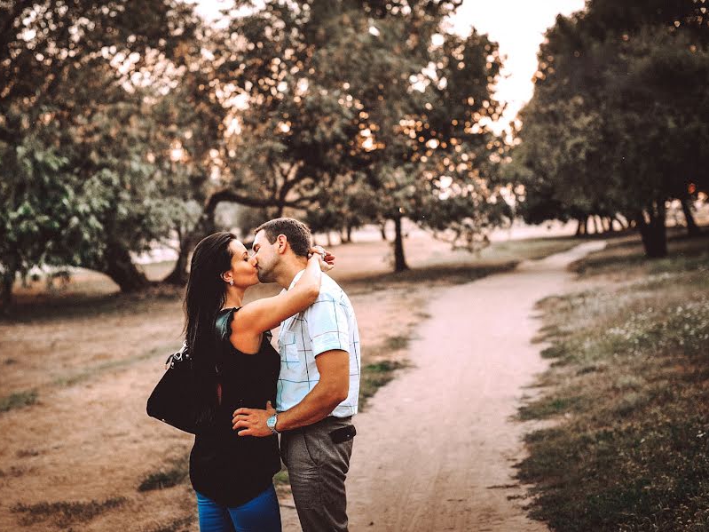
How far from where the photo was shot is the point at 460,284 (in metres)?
25.5

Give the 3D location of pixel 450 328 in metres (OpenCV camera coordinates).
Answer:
(2.18, 1.42, 15.24)

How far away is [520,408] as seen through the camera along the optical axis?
835cm

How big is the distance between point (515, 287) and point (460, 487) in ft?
58.1

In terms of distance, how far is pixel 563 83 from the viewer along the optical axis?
2582 centimetres

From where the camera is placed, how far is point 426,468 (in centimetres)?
651

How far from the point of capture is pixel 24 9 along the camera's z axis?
1913 cm

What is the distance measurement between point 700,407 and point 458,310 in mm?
11518

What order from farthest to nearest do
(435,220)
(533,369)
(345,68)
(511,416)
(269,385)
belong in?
(435,220) > (345,68) > (533,369) > (511,416) > (269,385)

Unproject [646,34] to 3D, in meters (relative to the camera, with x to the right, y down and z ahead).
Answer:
(9.61, -7.62, 21.96)

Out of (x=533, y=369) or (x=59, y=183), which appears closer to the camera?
(x=533, y=369)

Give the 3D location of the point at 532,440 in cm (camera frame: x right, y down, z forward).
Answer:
(187, 184, 702)

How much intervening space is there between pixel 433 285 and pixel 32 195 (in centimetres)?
1415

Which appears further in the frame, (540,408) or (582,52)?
(582,52)

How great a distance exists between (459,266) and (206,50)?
17.4 metres

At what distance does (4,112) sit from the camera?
60.7 feet

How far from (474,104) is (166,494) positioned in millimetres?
25669

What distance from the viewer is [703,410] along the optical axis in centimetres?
643

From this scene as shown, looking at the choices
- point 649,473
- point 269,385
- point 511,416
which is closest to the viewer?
point 269,385

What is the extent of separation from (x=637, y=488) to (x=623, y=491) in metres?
0.11

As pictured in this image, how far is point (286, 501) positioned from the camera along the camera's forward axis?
597 centimetres

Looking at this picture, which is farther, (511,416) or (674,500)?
(511,416)

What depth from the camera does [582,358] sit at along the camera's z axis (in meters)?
10.3
